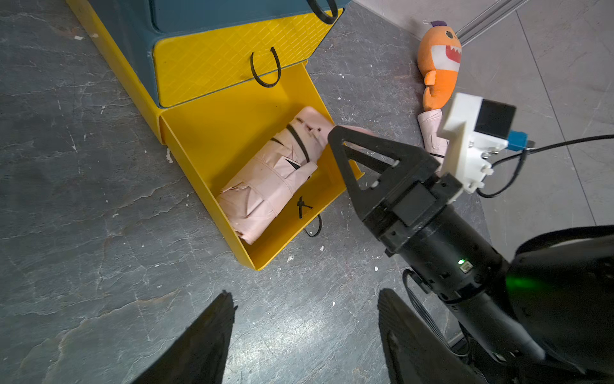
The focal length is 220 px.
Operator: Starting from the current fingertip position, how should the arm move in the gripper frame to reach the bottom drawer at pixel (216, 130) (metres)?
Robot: 0.112 meters to the left, 0.023 meters up and 0.204 meters forward.
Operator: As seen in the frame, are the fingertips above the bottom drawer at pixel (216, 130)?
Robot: No.
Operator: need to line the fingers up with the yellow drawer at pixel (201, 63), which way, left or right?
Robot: Looks like left.
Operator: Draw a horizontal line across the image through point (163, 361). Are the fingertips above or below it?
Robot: In the image, the fingertips are above point (163, 361).
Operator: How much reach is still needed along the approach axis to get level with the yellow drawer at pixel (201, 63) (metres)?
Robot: 0.112 meters ahead.
